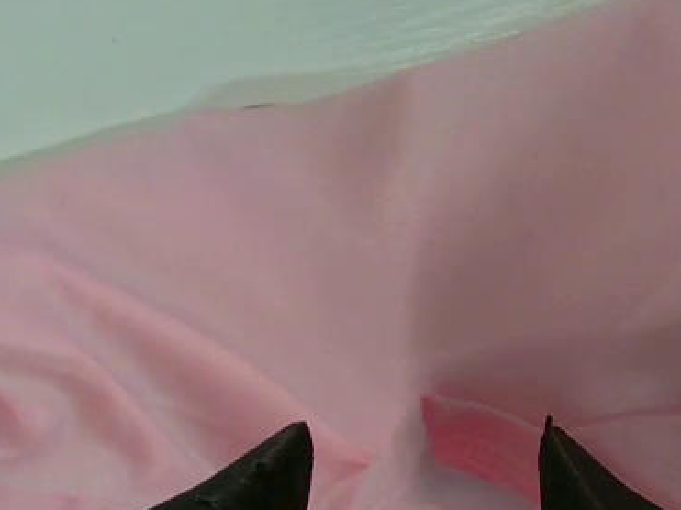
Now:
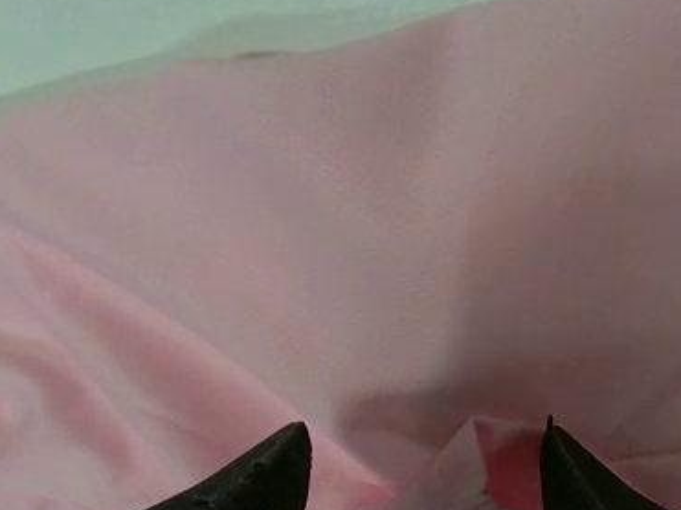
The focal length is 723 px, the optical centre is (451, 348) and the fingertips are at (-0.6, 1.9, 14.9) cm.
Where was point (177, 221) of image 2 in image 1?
[192, 243]
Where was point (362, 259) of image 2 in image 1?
[345, 267]
